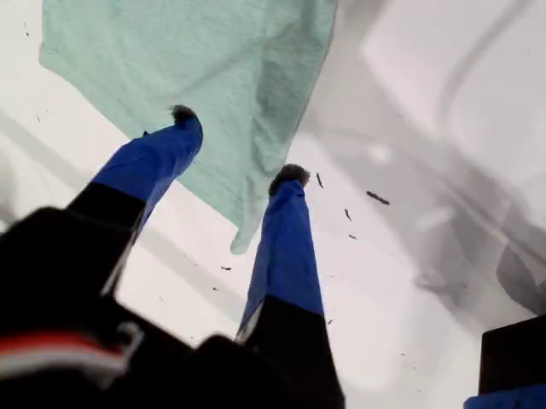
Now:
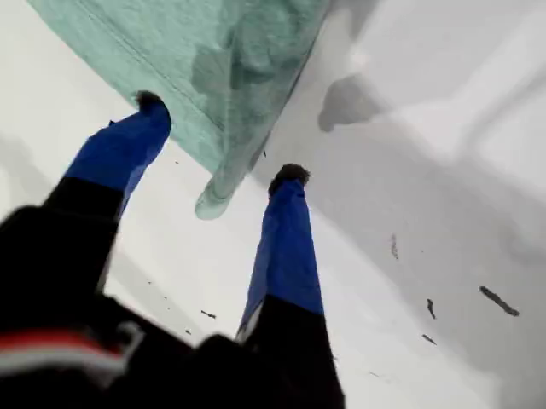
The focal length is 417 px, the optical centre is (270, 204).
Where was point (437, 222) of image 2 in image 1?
[354, 146]
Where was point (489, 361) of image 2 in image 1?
[406, 237]
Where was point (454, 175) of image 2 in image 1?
[356, 113]
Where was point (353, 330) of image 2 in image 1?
[325, 242]
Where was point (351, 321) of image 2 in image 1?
[323, 236]
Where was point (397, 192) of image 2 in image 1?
[330, 132]
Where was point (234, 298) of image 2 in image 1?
[246, 244]
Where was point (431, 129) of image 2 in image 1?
[339, 89]
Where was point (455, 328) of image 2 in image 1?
[381, 218]
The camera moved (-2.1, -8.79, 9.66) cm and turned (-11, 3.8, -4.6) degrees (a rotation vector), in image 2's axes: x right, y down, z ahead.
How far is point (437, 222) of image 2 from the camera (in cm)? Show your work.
Match in image 1: (354, 146)
Lens distortion: small
Corrected for the turn = (354, 146) rotated by (11, -3.8, 4.6) degrees = (336, 69)
Disparity in y = 69 - 222 = -153 px
Pixels from centre = 69 - 204 = -135 px
Depth = (focal length * move down - pixels from centre * move ahead) / disparity = (417 * (-8.79) - (-135) * 9.66) / (-153) = (-3665.43 - (-1304.1)) / (-153) = -2361.33 / (-153) = 15.4 cm
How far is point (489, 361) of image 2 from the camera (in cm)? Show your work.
Match in image 1: (406, 237)
Lens distortion: small
Corrected for the turn = (406, 237) rotated by (11, -3.8, 4.6) degrees = (376, 166)
Disparity in y = 166 - 361 = -195 px
Pixels from centre = 166 - 204 = -38 px
Depth = (focal length * move down - pixels from centre * move ahead) / disparity = (417 * (-8.79) - (-38) * 9.66) / (-195) = (-3665.43 - (-367.08)) / (-195) = -3298.35 / (-195) = 16.9 cm
